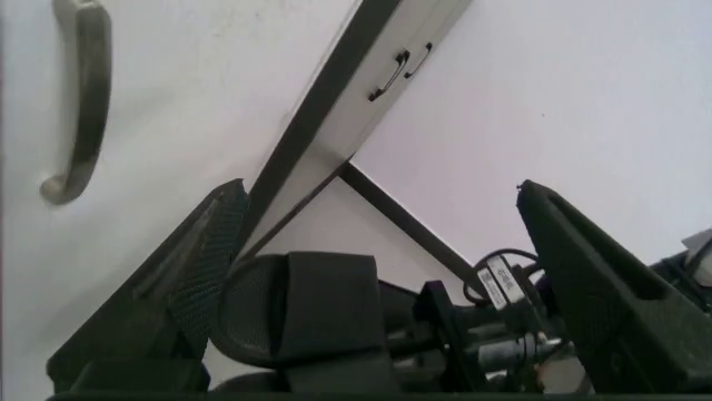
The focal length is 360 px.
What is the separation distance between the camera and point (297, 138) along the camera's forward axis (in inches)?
17.03

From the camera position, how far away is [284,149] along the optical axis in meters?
0.433
